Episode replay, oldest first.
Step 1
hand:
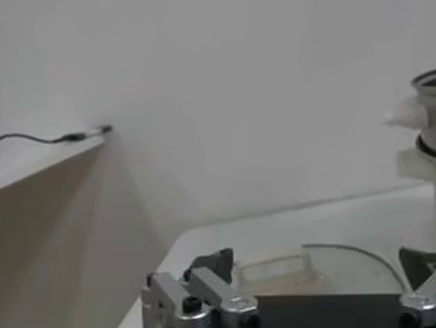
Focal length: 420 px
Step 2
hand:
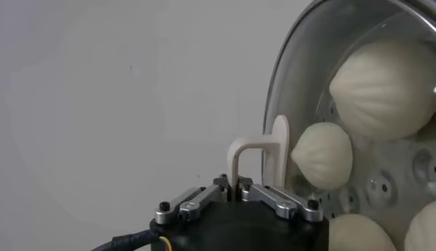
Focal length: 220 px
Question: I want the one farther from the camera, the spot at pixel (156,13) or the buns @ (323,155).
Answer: The spot at pixel (156,13)

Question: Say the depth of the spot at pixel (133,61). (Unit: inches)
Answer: ~17.6 in

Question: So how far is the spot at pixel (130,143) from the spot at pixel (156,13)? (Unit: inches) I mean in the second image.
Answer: ~10.5 in

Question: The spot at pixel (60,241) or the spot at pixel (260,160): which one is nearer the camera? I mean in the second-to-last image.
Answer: The spot at pixel (260,160)

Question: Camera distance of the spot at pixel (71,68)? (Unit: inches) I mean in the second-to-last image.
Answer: ~31.4 in

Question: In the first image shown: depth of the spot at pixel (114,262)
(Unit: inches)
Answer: ~34.6 in

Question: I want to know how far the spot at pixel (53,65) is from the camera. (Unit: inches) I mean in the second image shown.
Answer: ~17.6 in

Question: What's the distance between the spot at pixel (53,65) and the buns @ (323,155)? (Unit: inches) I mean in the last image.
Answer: ~20.4 in

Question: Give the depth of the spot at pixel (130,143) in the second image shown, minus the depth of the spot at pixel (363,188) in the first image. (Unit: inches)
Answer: -10.5 in

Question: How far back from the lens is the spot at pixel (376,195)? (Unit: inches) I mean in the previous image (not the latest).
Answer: ~28.2 in

